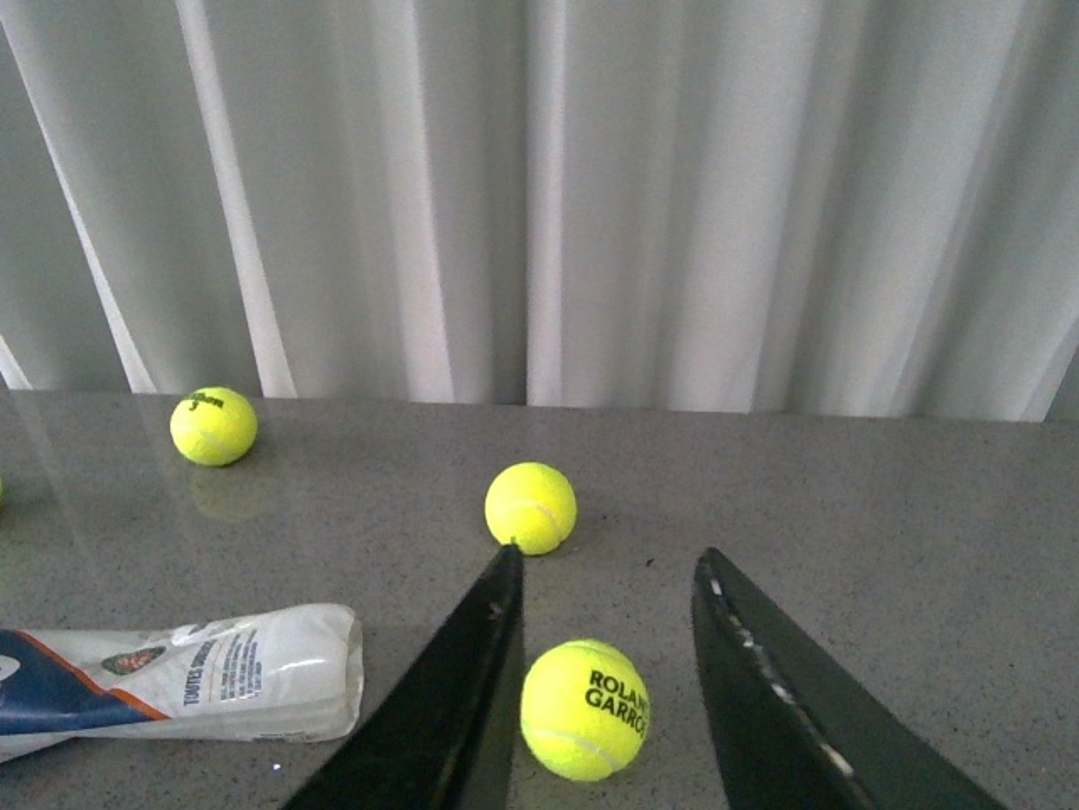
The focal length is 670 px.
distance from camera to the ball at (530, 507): 47.9 cm
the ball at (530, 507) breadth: 6.6 cm
